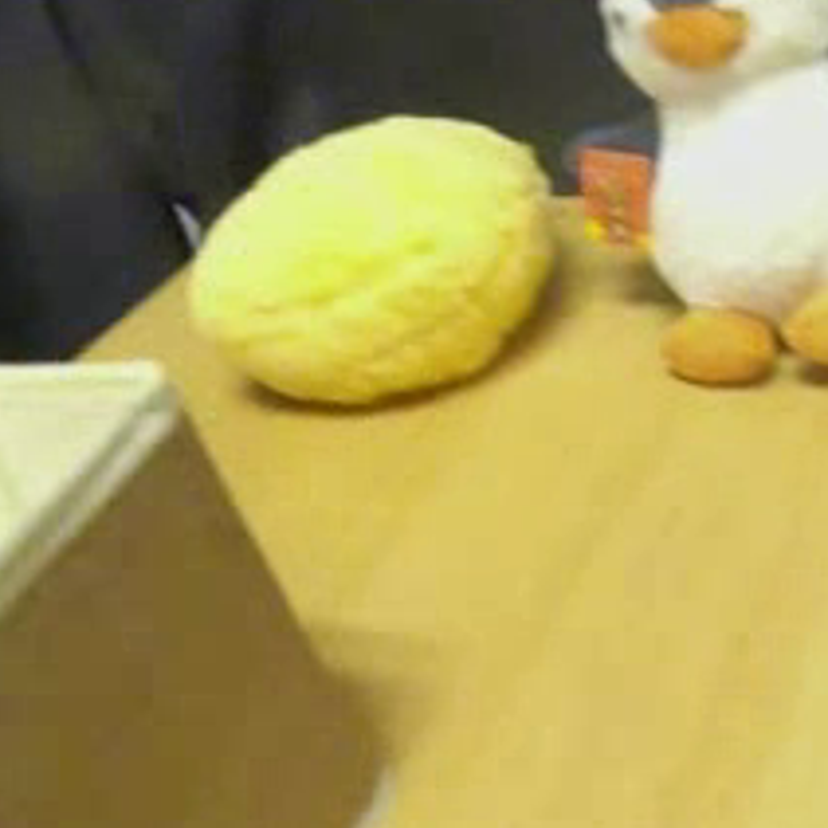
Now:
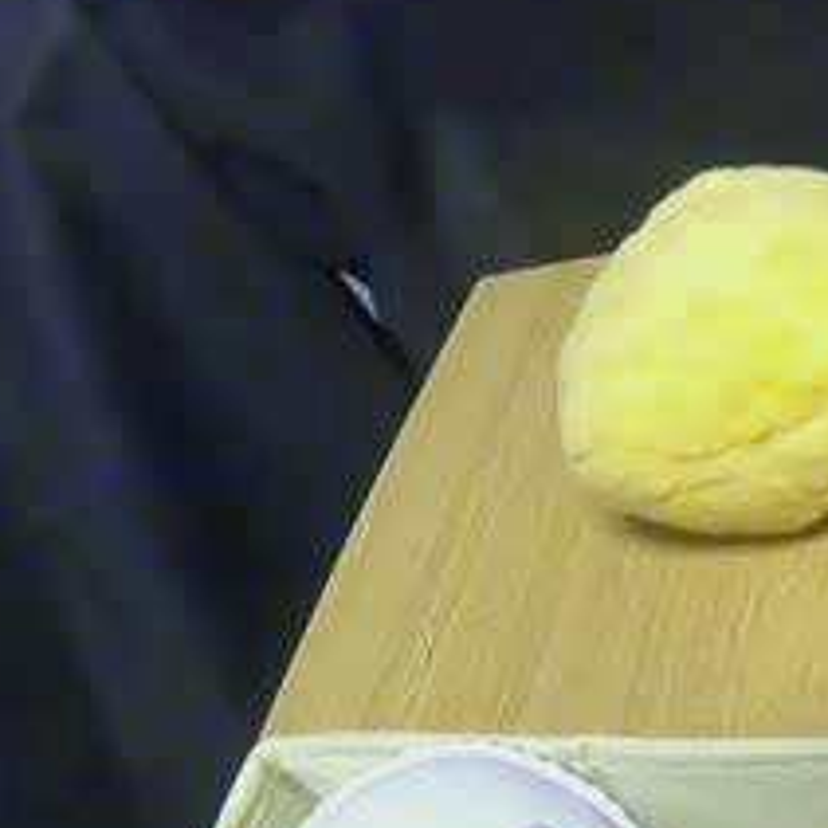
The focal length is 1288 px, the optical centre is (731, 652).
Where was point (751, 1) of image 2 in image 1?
[551, 11]
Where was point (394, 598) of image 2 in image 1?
hidden
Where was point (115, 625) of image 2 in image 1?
out of view
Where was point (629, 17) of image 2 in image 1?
[455, 13]
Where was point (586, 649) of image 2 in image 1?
hidden
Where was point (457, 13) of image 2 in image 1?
out of view
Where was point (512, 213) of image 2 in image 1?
hidden
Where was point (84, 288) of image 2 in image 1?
out of view
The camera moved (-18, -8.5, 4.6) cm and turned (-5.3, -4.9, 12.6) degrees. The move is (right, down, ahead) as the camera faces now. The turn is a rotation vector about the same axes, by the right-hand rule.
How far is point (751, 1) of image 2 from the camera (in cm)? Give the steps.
Match in image 1: (551, 11)
Lens distortion: too large to triangulate
Estimated depth ≈ 67.1 cm
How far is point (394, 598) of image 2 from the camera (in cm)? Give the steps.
Match in image 1: hidden, so can't triangulate
Estimated depth ≈ 59.1 cm
